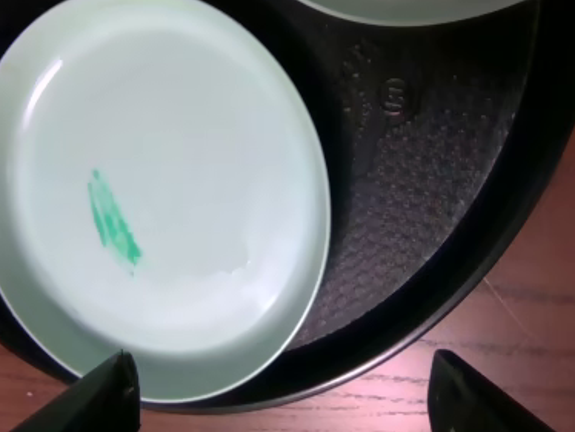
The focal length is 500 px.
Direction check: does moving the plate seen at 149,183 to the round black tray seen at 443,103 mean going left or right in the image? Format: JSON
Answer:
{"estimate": "right"}
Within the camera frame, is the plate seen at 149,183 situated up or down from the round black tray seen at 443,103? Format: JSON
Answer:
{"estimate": "down"}
